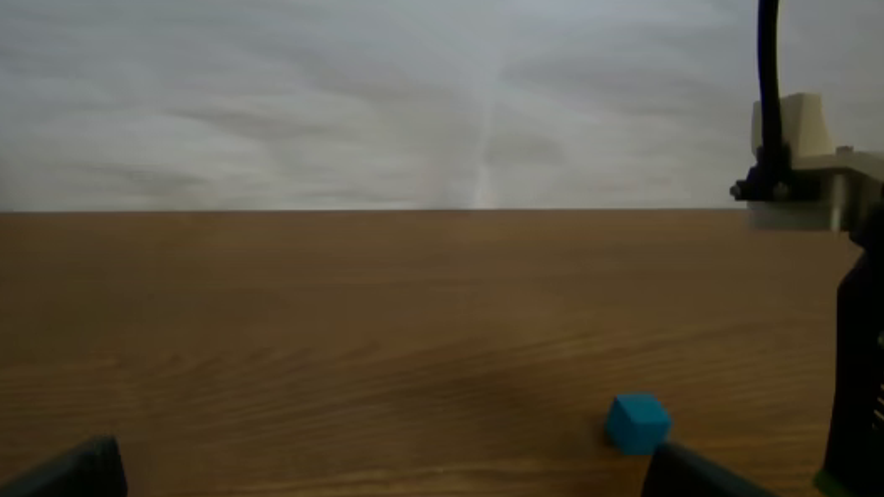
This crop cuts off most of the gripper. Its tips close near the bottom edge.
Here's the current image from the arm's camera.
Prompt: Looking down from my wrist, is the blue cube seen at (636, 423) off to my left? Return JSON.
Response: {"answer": false}

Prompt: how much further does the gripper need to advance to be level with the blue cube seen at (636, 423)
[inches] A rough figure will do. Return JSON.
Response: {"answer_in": 8}

